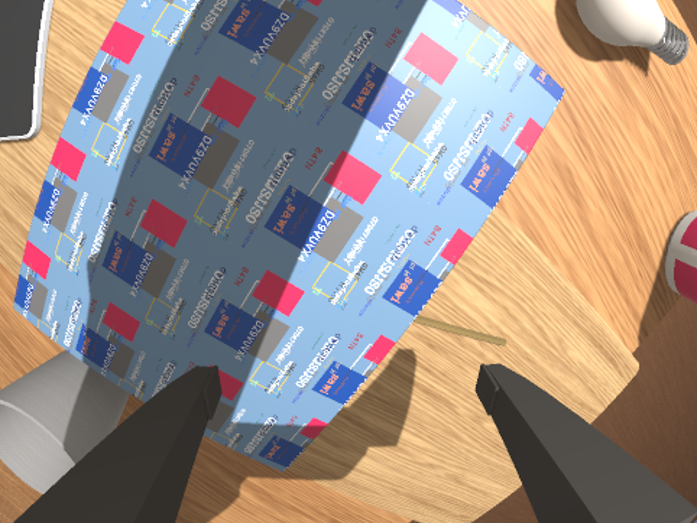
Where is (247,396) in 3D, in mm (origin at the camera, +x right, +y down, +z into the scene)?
(-50, 69, 182)

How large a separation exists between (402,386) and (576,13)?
25.7 centimetres

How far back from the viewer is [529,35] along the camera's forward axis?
0.171m

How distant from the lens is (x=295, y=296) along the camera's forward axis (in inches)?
6.52

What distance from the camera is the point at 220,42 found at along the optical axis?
0.426 ft

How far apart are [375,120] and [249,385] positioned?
0.136 meters

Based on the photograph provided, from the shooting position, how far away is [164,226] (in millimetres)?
152

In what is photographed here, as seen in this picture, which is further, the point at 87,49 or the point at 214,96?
the point at 87,49

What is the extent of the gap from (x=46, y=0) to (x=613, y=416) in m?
1.823

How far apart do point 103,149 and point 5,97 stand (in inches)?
4.59

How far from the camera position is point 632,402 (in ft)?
3.914

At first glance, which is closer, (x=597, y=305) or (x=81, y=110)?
(x=81, y=110)

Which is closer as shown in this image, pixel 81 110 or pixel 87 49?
pixel 81 110

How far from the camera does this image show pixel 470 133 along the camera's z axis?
0.147 metres

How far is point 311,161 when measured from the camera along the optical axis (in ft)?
0.484

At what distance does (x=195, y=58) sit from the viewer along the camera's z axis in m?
0.131

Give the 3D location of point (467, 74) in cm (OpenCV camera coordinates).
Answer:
(5.0, -7.6, 13.9)
